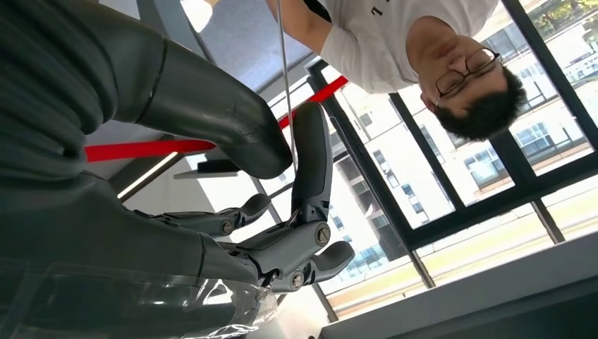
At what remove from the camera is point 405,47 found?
80.0 cm

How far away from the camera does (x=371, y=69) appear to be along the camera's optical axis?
2.788 feet

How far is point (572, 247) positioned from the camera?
272.3 centimetres

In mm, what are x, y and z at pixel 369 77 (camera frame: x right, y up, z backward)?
(203, 275, -865)

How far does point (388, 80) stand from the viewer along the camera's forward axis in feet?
2.824

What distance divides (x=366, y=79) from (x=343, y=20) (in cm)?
18.5

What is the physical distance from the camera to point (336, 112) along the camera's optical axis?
145.46 inches

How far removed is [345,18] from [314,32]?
11.2 cm

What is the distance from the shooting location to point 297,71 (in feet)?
11.401

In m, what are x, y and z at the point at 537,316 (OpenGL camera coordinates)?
(2.143, -1.277, -2.688)

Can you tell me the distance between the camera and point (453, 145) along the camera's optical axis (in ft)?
11.183

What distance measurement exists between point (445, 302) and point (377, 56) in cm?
311.3

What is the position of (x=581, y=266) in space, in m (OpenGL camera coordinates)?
(2.545, -0.832, -2.705)

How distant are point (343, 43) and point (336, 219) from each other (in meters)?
3.273

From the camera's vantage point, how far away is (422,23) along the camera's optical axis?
76.5 cm

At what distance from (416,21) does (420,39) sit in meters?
0.061

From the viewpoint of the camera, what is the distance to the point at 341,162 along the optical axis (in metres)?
3.819
